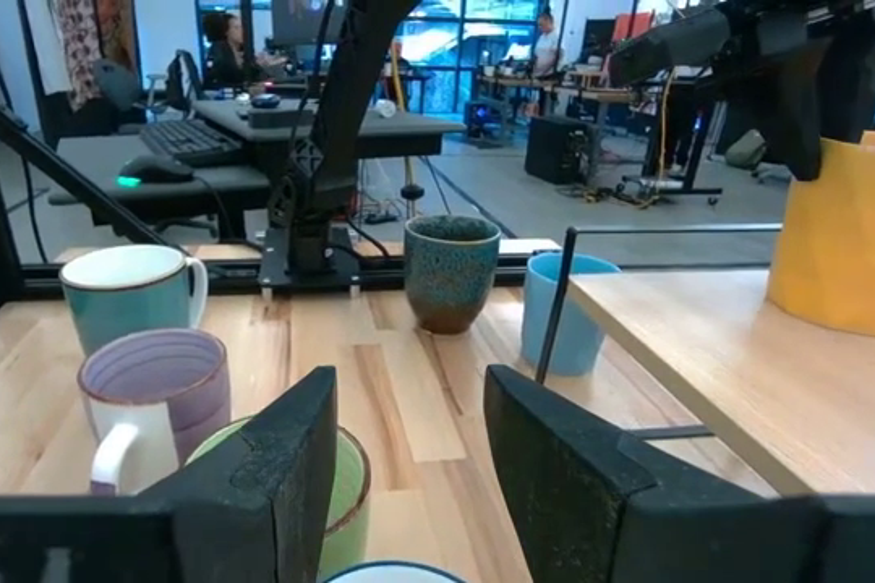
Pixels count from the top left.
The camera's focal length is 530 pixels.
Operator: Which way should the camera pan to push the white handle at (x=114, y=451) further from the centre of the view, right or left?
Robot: right
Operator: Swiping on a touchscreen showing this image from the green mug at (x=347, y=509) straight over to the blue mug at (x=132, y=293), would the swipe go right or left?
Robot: left
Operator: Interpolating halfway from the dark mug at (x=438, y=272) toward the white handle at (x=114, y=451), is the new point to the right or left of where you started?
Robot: left
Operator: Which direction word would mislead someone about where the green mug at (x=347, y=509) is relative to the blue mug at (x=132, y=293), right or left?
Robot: left
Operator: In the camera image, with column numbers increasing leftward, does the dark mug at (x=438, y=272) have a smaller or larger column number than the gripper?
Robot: smaller
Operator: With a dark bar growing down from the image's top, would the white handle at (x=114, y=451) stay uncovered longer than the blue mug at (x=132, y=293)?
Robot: yes
